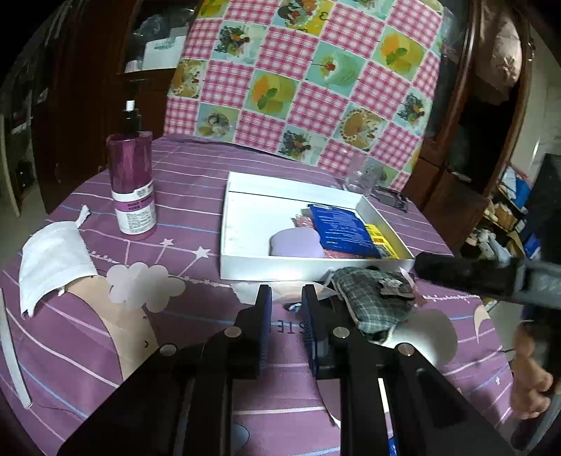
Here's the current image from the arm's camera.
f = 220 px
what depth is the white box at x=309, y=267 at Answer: Approximately 0.231 metres.
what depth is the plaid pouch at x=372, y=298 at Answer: Approximately 0.141 metres.
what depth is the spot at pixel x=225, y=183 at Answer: Approximately 0.393 metres.
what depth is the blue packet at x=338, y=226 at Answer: Approximately 0.312 metres.
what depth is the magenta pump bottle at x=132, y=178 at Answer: Approximately 0.183 metres.
